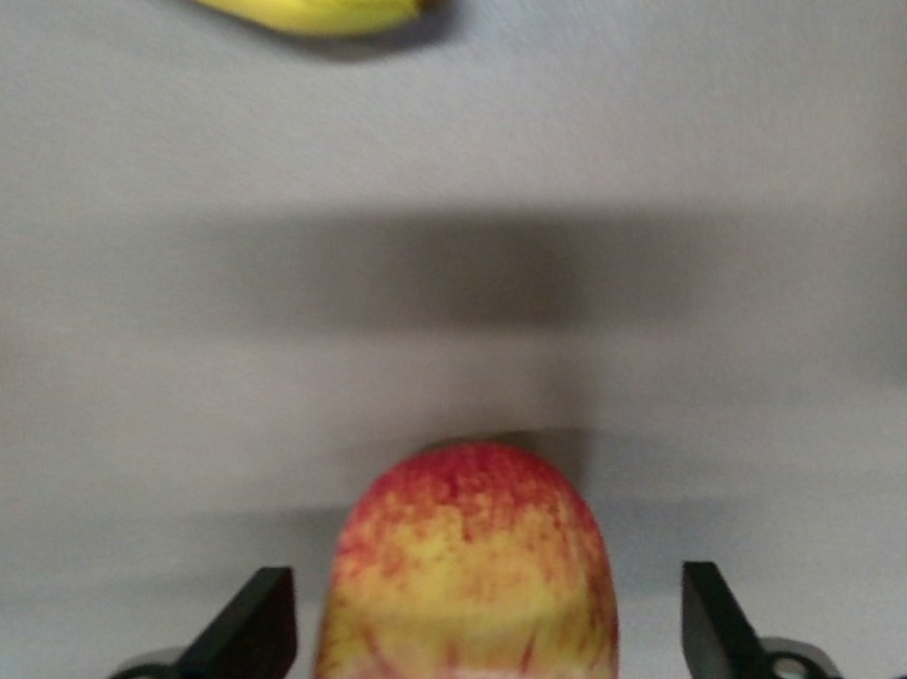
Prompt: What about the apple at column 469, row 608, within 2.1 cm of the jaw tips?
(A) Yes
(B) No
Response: (B)

